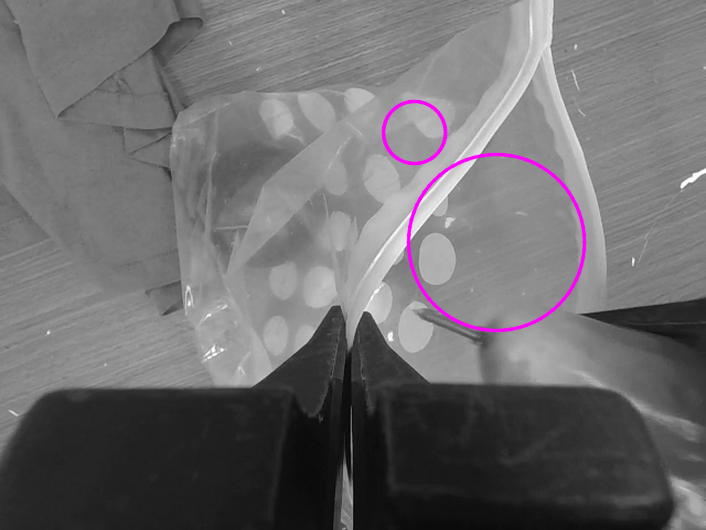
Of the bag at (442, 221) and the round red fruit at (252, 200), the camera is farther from the bag.
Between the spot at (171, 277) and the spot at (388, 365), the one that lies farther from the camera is the spot at (171, 277).
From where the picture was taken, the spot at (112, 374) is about 0.33 metres away.
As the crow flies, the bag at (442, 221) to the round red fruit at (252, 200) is 0.15 metres.
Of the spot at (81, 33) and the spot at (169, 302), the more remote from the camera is the spot at (169, 302).
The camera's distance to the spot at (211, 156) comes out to 0.30 metres.
